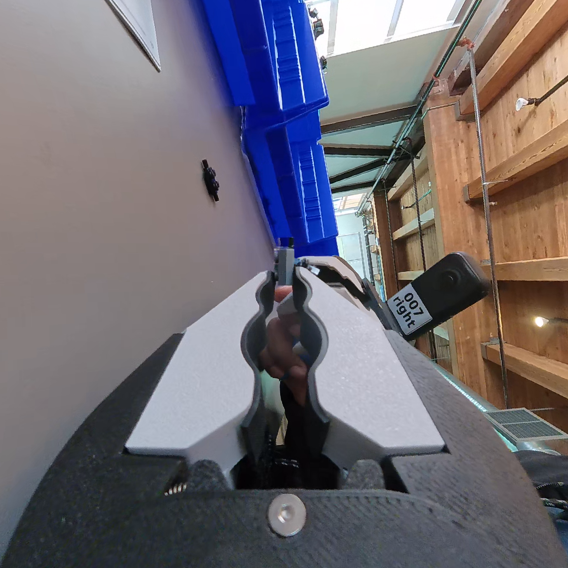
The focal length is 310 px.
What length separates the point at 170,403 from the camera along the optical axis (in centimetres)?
7.1

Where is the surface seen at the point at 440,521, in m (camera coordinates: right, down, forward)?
(0.025, 0.038, 0.047)

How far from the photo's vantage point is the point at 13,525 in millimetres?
62

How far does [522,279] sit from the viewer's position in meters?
3.671

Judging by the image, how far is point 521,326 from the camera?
13.783 ft

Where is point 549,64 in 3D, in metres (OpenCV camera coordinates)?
(2.738, -2.225, 3.387)

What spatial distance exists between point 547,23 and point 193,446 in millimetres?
4661

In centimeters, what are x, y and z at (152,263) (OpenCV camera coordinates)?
(-5.6, -0.7, 13.5)

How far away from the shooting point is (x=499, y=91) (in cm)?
422.9

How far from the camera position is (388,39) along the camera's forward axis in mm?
3899

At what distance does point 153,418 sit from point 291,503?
36mm

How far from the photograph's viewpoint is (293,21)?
0.464 metres

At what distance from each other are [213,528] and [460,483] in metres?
0.045

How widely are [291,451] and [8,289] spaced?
275 millimetres

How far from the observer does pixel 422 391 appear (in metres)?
0.074

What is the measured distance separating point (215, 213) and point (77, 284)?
0.493ft

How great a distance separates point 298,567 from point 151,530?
0.076 feet

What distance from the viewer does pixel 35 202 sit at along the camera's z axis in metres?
0.083
